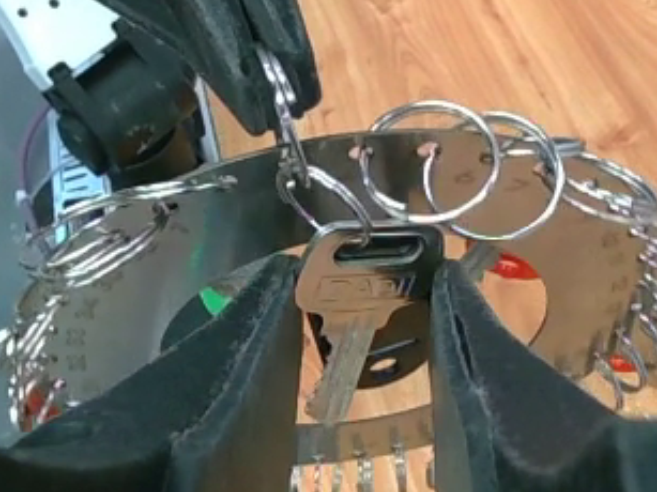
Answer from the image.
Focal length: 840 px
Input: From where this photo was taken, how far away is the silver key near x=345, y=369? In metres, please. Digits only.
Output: 0.164
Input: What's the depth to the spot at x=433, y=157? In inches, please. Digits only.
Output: 5.6
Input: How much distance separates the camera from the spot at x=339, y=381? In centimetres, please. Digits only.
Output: 16.7
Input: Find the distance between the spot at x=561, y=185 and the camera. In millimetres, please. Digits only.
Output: 144
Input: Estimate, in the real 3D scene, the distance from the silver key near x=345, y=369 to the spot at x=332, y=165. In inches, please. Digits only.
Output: 1.7
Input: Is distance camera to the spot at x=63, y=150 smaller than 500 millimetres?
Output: No.
